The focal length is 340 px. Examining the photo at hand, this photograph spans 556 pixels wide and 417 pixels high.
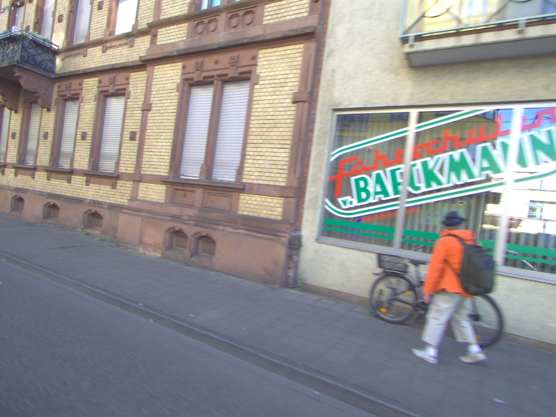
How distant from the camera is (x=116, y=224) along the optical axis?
28.2 ft

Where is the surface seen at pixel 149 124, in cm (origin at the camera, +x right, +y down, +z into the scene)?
(-314, -199, 850)

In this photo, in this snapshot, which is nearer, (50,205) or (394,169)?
(394,169)

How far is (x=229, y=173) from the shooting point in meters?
7.35

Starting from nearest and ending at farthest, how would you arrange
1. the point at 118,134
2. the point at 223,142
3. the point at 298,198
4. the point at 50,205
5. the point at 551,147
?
the point at 551,147
the point at 298,198
the point at 223,142
the point at 118,134
the point at 50,205

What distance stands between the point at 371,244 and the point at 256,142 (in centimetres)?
290

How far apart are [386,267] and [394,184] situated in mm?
1310

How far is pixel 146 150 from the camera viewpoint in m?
8.48

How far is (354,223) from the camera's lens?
6310 mm

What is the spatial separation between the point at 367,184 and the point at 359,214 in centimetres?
51

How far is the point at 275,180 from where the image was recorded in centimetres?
649

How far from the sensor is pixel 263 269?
20.6 ft

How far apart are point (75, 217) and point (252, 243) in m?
6.35

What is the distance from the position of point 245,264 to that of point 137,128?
4981 millimetres

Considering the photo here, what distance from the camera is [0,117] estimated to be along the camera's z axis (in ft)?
44.4

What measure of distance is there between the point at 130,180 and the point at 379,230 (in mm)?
6481

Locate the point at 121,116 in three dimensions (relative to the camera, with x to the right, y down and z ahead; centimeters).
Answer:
(-438, -247, 972)

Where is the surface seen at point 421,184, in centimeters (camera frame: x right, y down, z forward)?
(237, -39, 563)

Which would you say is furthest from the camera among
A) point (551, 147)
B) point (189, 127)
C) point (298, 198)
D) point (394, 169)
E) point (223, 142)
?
point (189, 127)

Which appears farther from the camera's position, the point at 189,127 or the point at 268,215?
the point at 189,127

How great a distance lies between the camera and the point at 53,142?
36.4 feet

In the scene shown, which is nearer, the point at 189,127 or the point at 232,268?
the point at 232,268

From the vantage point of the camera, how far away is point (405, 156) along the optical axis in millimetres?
5574
